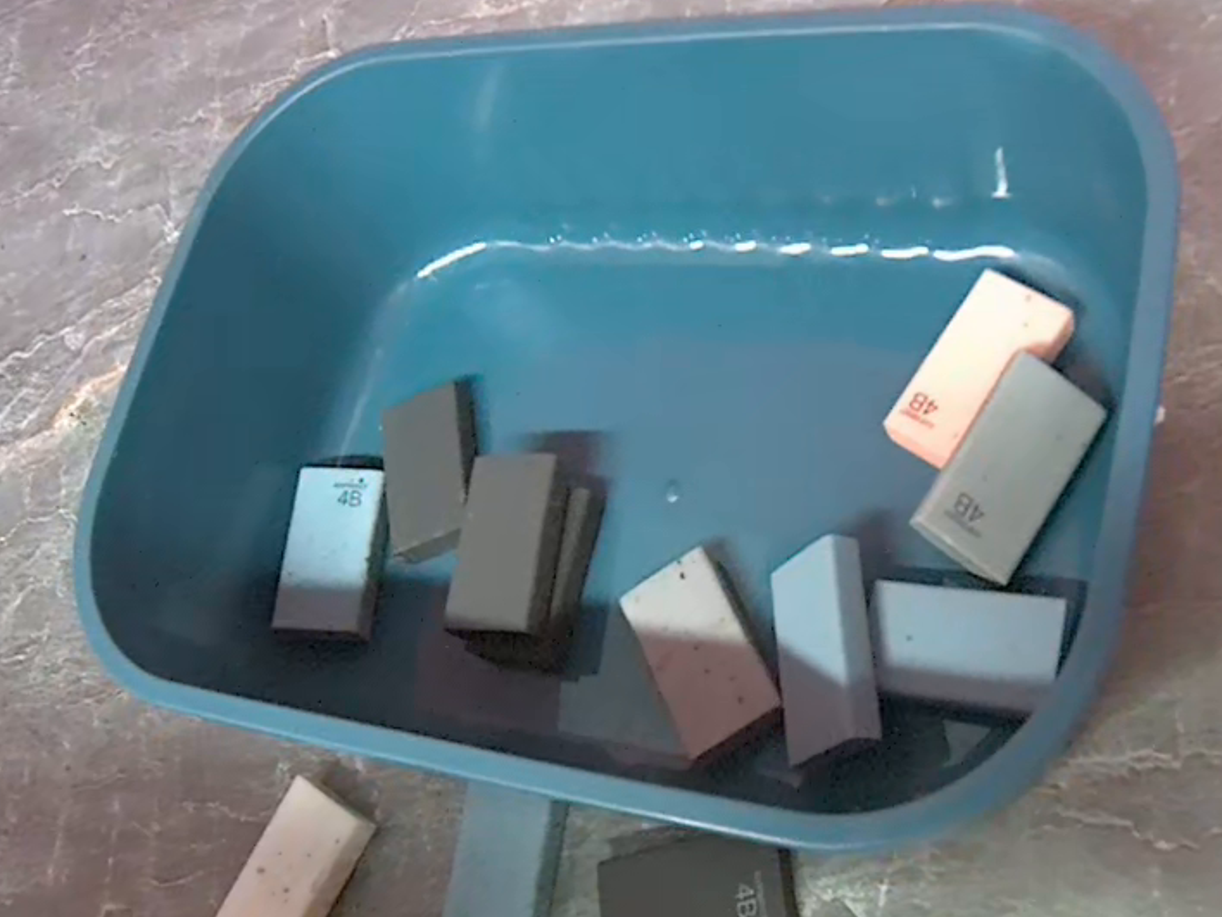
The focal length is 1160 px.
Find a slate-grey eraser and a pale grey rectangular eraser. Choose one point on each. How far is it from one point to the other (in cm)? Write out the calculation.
Slate-grey eraser: pixel (427, 425), depth ≈ 32.4 cm
Pale grey rectangular eraser: pixel (1001, 482), depth ≈ 26.0 cm
Offset in the image plane ≈ 14.9 cm
Depth offset = 32.4 - 26.0 = 6.4 cm
Distance = √(offset in the image plane² + depth offset²) = √(14.9² + 6.4²) = 16.2 cm
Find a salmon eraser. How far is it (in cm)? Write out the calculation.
Pixel: (1001, 323)
Edge pixels: (923, 460), (1035, 290)
Apparent size = √((1035 - 923)² + (460 - 290)²) = 204 px
Actual size ≈ 4.7 cm
Depth = focal length × actual size / apparent size = 1160 × 4.7 / 204 = 26.7 cm
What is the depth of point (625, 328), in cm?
32.4
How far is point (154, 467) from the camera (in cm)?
29.3
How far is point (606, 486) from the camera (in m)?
0.311
